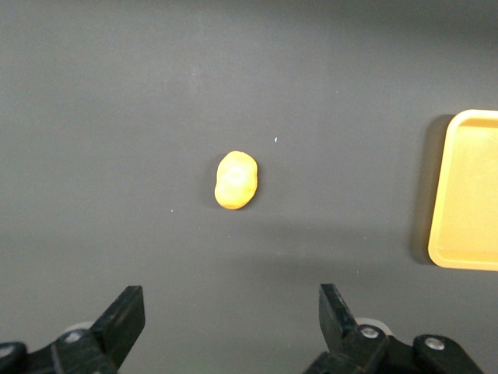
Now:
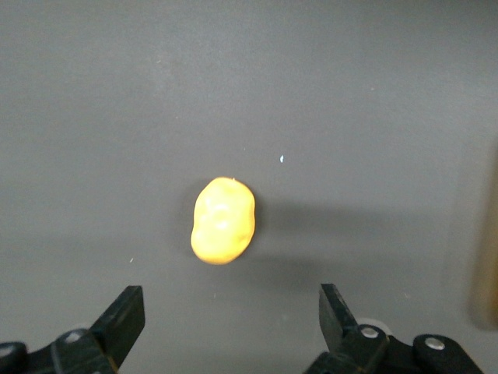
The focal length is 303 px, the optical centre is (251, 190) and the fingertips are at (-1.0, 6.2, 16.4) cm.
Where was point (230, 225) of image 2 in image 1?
[241, 181]
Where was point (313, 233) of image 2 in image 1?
[297, 191]
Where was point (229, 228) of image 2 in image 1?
[240, 183]
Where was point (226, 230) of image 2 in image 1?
[239, 184]
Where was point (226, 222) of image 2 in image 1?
[238, 179]
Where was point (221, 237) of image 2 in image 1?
[235, 189]
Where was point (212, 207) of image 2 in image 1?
[229, 169]
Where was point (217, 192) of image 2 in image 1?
[232, 160]
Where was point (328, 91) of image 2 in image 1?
[307, 93]
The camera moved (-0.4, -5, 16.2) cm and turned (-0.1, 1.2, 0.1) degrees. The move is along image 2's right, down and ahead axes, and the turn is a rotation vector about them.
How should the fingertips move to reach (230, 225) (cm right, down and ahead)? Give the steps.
In image 1: (241, 181)
Lens distortion: small
Corrected for the turn = (241, 181) rotated by (0.1, -1.2, -0.1) degrees = (235, 180)
Shift in y = 180 − 225 = -45 px
Pixels from centre = 180 − 190 = -10 px
Depth = (focal length × move down − pixels from centre × move ahead) ÷ shift = (303 × (-5) − (-10) × 16.2) ÷ (-45) = (-1515 − (-162)) ÷ (-45) = -1353 ÷ (-45) = 30.1 cm
Right of the camera = (x − centre x) × depth ÷ focal length = (230 − 251) × 30.1 ÷ 303 = -2.1 cm
Down from the camera = (y − centre y) × depth ÷ focal length = (225 − 190) × 30.1 ÷ 303 = 3.5 cm
Offset = (right, down, depth) − fingertips = (-2.1, 3.5, 30.1) − (-1.0, 6.2, 16.4) = (-1.1, -2.7, 13.7) cm
Between the fingers? no
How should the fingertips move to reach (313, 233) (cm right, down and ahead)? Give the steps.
In image 1: (297, 191)
Lens distortion: small
Corrected for the turn = (297, 191) rotated by (0.1, -1.2, -0.1) degrees = (291, 190)
Shift in y = 190 − 233 = -43 px
Pixels from centre = 190 − 190 = 0 px
Depth = (focal length × move down − pixels from centre × move ahead) ÷ shift = (303 × (-5) − 0 × 16.2) ÷ (-43) = (-1515 − 0) ÷ (-43) = -1515 ÷ (-43) = 35.2 cm
Right of the camera = (x − centre x) × depth ÷ focal length = (313 − 251) × 35.2 ÷ 303 = 7.2 cm
Down from the camera = (y − centre y) × depth ÷ focal length = (233 − 190) × 35.2 ÷ 303 = 5.0 cm
Offset = (right, down, depth) − fingertips = (7.2, 5.0, 35.2) − (-1.0, 6.2, 16.4) = (8.2, -1.2, 18.8) cm
Between the fingers? no
